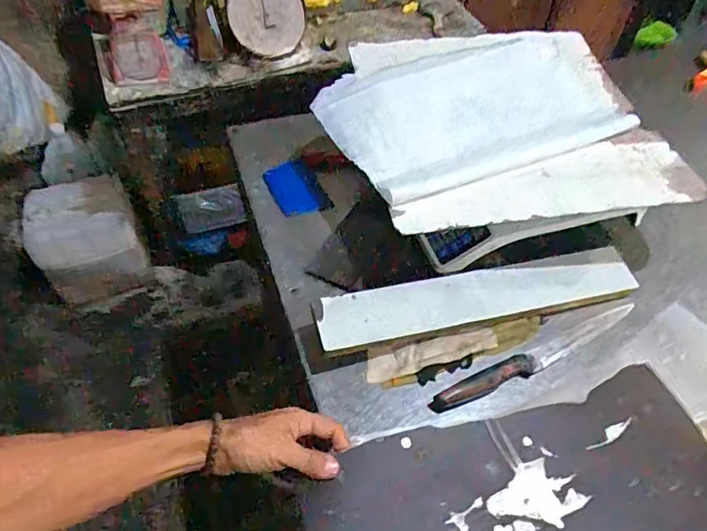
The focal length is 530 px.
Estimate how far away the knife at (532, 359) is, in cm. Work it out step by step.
Edge pixels: (427, 406), (632, 307)
True size parallel to the image plane ≈ 28.8 cm
Size in the image = √((632 − 427)² + (406 − 307)²) = 228 px
Depth = focal length × true size ÷ size in the image = 530 × 28.8 ÷ 228 = 66.9 cm
